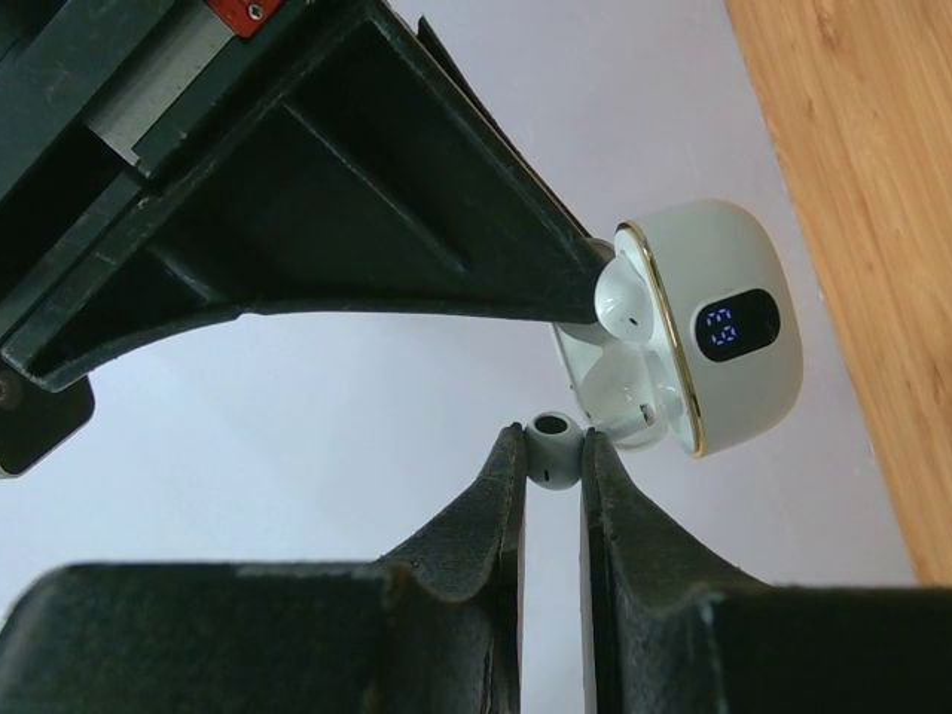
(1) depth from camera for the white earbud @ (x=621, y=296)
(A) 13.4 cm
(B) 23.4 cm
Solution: A
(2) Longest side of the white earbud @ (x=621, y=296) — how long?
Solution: 1.8 cm
